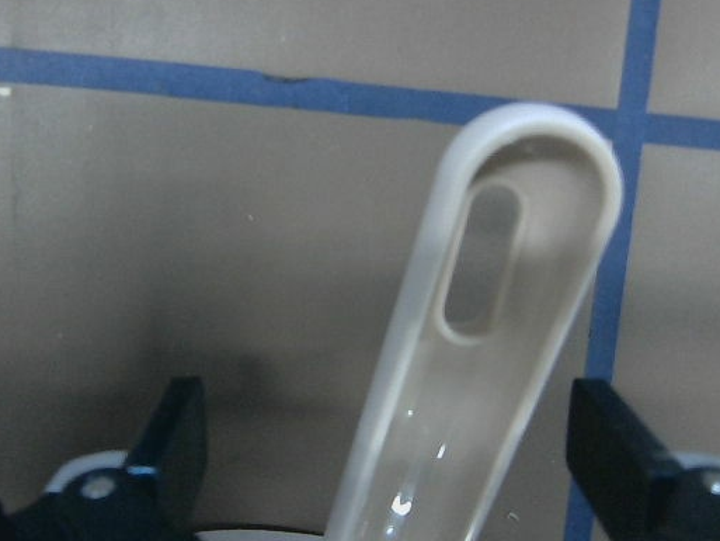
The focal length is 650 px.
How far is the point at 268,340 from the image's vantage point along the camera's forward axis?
205 mm

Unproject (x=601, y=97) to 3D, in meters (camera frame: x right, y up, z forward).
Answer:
(0.077, 0.055, 0.208)

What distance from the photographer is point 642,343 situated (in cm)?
21.8

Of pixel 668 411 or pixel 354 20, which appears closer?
pixel 354 20

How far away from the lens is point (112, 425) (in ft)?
0.664

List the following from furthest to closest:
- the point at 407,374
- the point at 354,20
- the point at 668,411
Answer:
1. the point at 668,411
2. the point at 354,20
3. the point at 407,374

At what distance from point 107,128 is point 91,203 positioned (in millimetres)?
23

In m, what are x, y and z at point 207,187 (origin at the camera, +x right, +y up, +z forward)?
(-0.047, 0.026, 0.198)

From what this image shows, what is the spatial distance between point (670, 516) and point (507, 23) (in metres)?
0.153

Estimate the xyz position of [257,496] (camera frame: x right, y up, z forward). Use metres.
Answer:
(-0.033, -0.072, 0.209)

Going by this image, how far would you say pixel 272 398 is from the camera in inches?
8.13

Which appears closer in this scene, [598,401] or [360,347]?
[598,401]

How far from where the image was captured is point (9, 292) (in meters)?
0.195

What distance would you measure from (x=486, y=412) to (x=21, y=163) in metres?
0.155

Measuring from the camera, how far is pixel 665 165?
0.213 meters

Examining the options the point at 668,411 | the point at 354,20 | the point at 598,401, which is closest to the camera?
the point at 598,401

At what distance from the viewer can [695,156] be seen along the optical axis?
0.214 m

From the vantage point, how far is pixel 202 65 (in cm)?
19.4

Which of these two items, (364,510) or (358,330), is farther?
(358,330)

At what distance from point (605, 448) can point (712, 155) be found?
0.131 meters

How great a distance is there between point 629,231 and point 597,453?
103 millimetres

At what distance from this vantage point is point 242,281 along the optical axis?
0.202m

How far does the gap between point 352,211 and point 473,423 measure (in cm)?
7.2
